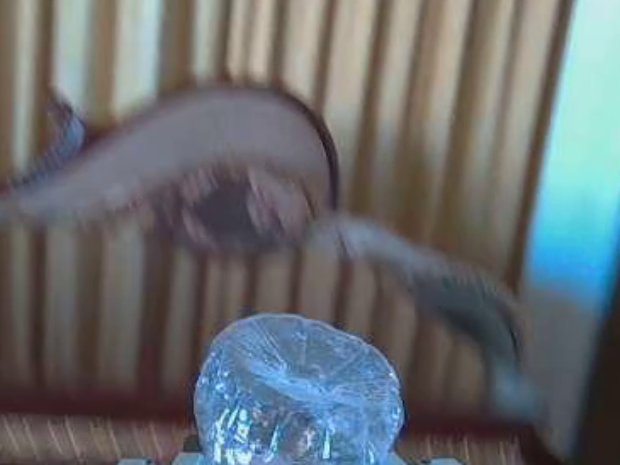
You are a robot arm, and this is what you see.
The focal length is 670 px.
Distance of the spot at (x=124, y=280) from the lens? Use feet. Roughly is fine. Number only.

8

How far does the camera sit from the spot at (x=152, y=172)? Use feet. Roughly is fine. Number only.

6

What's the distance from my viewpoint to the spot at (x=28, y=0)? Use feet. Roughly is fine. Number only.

7

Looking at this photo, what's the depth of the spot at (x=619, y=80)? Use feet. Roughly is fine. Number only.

6

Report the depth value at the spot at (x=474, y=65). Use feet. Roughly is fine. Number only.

9

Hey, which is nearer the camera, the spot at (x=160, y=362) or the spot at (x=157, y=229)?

spot at (x=157, y=229)

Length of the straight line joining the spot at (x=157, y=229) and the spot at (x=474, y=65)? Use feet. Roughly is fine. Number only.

5

